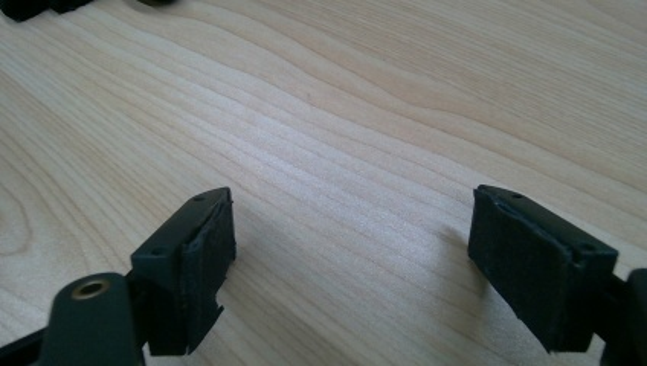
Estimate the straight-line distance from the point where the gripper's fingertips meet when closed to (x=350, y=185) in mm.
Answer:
9

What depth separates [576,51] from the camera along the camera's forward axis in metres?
0.153

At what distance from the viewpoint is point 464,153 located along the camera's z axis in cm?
12.6

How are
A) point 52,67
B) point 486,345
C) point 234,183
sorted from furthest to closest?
1. point 52,67
2. point 234,183
3. point 486,345

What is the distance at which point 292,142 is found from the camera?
5.06 inches

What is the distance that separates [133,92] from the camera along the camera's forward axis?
141mm

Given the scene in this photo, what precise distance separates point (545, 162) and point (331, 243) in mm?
87

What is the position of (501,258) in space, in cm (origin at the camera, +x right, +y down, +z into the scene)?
(4.2, 1.8, 7.8)

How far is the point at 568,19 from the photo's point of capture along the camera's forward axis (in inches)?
6.46

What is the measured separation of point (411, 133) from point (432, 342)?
0.074 m

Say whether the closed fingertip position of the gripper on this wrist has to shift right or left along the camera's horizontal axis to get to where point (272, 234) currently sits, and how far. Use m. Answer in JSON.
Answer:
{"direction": "left", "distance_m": 0.026}

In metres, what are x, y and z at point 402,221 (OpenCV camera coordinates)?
(0.027, 0.013, 0.114)

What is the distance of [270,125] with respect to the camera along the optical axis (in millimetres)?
132

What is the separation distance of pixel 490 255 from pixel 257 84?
111 mm

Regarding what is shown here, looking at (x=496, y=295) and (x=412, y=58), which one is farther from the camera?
(x=412, y=58)

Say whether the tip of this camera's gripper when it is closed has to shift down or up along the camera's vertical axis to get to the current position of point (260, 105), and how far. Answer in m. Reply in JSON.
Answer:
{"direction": "up", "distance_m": 0.038}

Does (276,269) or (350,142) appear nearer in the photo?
(276,269)

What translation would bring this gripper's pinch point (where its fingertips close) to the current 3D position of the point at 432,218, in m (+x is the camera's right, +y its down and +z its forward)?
(0.029, 0.006, 0.002)

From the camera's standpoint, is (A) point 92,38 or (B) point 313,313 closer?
(B) point 313,313

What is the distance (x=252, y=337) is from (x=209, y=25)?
0.143 meters

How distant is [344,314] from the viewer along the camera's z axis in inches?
3.91

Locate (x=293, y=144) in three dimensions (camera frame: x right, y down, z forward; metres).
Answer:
(-0.011, -0.015, 0.128)

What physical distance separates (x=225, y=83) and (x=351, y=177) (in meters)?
0.070

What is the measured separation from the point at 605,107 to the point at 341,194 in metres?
0.118

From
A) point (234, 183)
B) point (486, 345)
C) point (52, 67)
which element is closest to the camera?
point (486, 345)

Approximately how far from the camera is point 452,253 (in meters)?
0.108

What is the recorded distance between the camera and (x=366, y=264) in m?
0.107
